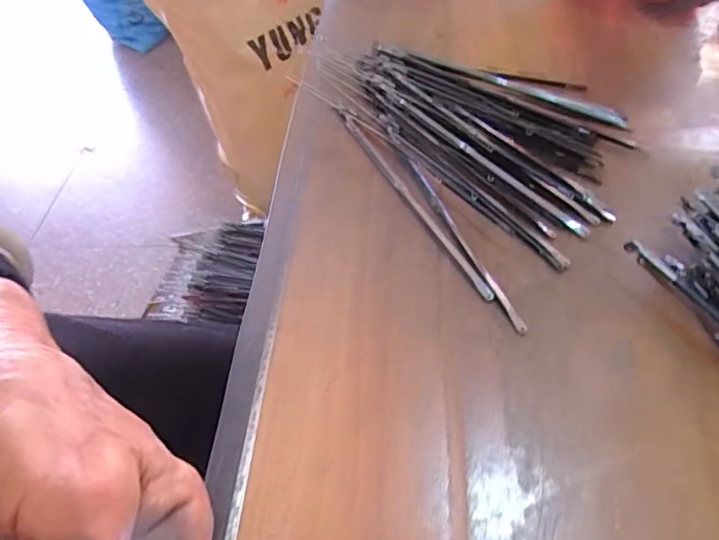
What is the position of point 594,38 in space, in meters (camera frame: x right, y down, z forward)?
(0.207, -0.203, 0.441)

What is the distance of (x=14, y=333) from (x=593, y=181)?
0.29 meters

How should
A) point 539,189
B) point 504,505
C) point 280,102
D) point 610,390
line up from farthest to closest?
point 280,102 > point 539,189 > point 610,390 > point 504,505

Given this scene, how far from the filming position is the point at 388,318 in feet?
0.84

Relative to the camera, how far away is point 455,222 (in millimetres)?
290

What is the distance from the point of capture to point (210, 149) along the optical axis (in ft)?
4.28

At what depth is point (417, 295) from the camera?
263 millimetres

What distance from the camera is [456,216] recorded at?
0.959ft

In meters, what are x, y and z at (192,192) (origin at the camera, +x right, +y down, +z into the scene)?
(-0.394, -0.185, 1.270)

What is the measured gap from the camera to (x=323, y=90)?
386 mm

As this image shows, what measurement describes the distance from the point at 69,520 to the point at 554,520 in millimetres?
161

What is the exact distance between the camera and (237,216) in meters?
1.18

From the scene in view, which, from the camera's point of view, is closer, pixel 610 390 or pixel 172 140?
pixel 610 390

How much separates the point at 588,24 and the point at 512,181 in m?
0.24

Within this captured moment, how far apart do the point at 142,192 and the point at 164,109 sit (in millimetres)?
295

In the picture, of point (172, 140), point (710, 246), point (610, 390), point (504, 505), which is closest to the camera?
point (504, 505)

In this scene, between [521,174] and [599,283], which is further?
[521,174]

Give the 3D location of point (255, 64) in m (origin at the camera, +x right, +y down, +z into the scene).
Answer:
(-0.158, -0.317, 0.813)

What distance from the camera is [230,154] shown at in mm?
979

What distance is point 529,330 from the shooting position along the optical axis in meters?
0.24

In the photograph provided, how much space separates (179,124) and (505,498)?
1.38 metres

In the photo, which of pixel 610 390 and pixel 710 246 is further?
pixel 710 246

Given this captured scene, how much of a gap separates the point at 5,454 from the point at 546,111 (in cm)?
33.2
